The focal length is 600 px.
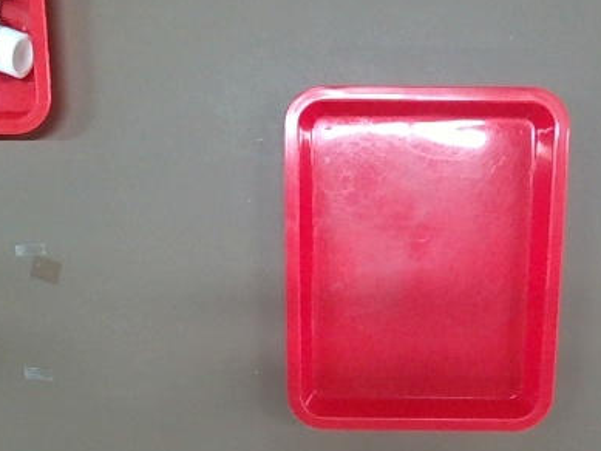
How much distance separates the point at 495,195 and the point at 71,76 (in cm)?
42.7

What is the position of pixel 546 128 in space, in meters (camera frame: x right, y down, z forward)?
(0.231, -0.091, 0.554)

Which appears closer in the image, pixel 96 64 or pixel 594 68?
pixel 594 68

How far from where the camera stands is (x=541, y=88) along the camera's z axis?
0.566 m

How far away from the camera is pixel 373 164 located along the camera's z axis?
587mm

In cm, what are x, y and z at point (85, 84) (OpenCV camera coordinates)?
(-20.6, -13.5, 61.1)

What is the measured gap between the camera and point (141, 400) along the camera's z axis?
0.632 metres

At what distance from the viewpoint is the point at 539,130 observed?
56.0 centimetres

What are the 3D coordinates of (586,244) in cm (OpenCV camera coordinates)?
(28.4, 1.8, 57.1)

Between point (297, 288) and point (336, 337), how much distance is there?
7.2 cm

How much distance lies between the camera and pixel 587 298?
1.887 feet

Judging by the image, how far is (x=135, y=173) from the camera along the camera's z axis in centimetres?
61.4

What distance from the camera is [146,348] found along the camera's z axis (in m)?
0.627

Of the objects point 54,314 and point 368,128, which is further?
point 54,314

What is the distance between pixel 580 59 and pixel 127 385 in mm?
558

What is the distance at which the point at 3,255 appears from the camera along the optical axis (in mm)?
634

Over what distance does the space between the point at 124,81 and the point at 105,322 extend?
0.242 metres

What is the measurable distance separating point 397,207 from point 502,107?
13.6cm

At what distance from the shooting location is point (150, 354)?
0.627m

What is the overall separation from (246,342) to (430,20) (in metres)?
0.363
